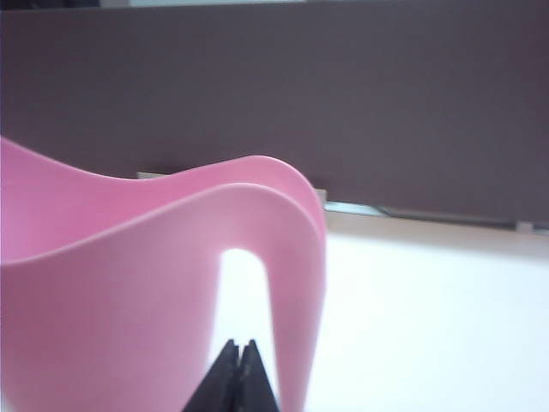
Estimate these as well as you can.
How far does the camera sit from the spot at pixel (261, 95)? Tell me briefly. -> 0.68 m from the camera.
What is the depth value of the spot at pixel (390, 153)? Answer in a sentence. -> It's about 0.66 m away.
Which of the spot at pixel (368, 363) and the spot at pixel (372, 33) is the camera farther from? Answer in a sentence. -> The spot at pixel (372, 33) is the farther one.
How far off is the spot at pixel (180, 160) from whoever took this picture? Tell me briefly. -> Roughly 0.77 m.
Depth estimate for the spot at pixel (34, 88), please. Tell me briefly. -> Close to 0.80 m.
